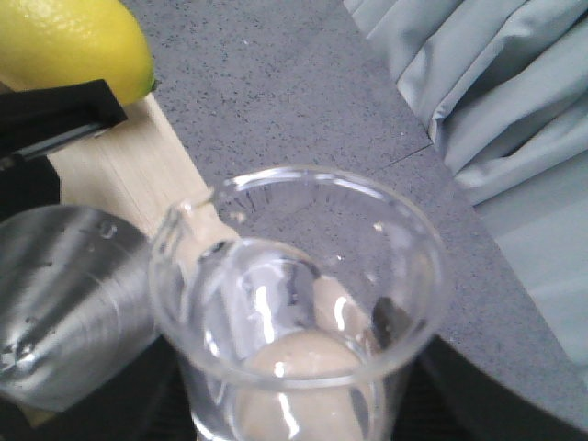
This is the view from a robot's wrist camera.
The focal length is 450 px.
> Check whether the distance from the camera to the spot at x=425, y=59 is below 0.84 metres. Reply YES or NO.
YES
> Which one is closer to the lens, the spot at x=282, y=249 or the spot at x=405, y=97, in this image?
spot at x=282, y=249
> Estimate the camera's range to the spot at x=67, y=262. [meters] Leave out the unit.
0.108
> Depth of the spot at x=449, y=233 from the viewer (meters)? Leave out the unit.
0.459
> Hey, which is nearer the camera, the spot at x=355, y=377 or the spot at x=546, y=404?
spot at x=355, y=377
